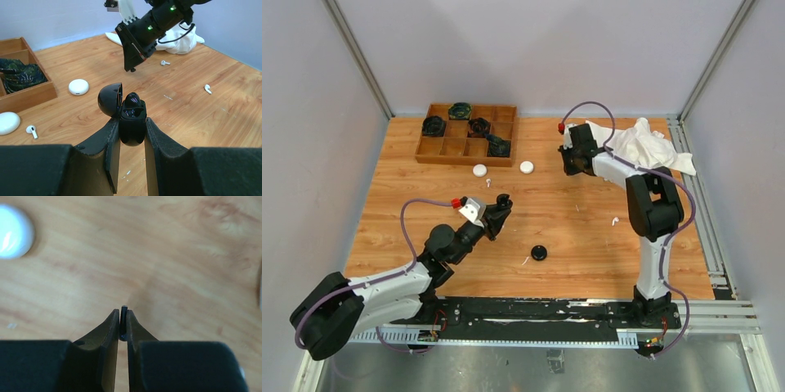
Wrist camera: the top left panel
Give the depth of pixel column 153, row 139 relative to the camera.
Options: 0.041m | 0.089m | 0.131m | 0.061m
0.089m
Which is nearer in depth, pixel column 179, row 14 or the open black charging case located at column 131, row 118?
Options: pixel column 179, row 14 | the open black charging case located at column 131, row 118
the open black charging case located at column 131, row 118
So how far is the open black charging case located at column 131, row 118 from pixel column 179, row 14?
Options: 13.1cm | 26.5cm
26.5cm
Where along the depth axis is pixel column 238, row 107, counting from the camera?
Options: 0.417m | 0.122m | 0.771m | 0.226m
0.417m
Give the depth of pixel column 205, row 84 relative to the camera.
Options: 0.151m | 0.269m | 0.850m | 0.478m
0.478m
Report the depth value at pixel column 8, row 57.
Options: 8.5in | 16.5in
16.5in
